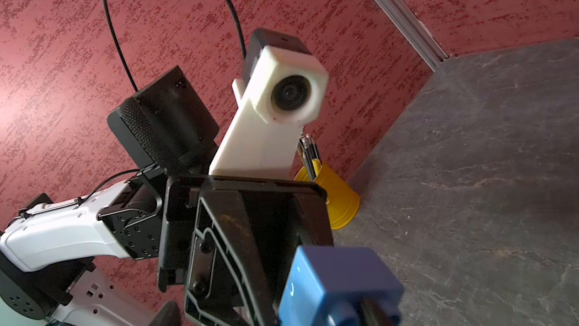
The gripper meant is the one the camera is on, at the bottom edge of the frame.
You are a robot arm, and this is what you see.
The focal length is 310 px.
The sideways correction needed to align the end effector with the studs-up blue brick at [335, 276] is 20 mm right.
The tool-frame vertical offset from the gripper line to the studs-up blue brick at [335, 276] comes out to 12 mm up.
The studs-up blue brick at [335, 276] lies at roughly 94 mm from the camera.
